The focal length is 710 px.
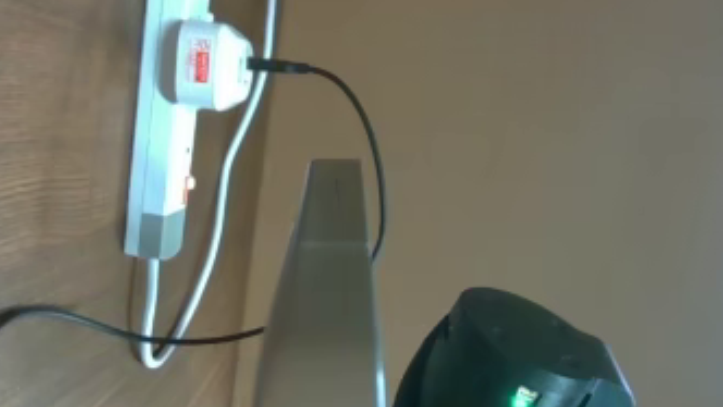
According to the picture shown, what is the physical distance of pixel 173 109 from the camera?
1.392 feet

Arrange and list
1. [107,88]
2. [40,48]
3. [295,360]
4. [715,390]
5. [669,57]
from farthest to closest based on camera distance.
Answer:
[715,390]
[669,57]
[107,88]
[40,48]
[295,360]

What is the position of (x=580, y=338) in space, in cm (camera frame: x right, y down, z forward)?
(8.2, 5.1, 26.4)

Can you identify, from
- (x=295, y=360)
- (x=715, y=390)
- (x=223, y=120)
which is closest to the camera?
(x=295, y=360)

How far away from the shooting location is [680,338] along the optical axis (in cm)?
84.5

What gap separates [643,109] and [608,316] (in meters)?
0.241

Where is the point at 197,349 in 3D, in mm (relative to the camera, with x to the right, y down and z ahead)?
(-159, 141, 667)

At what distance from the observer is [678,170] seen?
0.810m

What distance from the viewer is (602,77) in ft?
2.595

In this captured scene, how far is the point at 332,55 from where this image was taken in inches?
31.17

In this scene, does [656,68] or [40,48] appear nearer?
[40,48]

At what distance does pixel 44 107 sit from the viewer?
317 mm

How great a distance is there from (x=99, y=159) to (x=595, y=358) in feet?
0.897

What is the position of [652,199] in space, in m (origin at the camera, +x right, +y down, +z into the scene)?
(0.328, -0.003, 0.815)

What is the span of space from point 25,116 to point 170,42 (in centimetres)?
12.4

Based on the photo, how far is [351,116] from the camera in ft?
2.698

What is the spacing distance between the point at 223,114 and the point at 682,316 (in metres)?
0.587

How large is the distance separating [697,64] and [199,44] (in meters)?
0.600

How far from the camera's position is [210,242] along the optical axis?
640 millimetres

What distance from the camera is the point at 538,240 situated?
2.701ft

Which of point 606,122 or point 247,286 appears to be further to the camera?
point 247,286

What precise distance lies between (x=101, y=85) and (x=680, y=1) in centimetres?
64.1

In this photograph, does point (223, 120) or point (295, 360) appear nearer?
point (295, 360)
